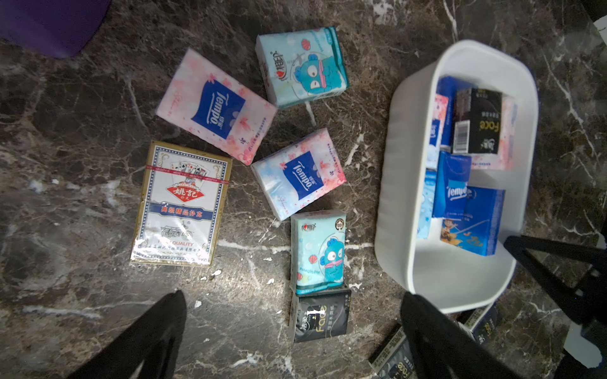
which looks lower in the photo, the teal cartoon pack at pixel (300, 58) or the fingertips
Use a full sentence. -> The fingertips are lower in the photo.
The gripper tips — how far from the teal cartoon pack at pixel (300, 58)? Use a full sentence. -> From the fingertips, the distance to the teal cartoon pack at pixel (300, 58) comes to 16.9 cm.
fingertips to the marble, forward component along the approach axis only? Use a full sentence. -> Along where the gripper points, the separation between its tips and the marble is 9.5 cm.
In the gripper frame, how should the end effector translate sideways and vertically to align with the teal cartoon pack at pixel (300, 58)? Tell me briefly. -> It's 0.2 cm to the right and 9.5 cm up.
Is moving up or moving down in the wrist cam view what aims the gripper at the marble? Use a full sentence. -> In this camera frame, the fingers aim at the marble once they move up.
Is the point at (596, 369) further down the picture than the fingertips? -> Yes.
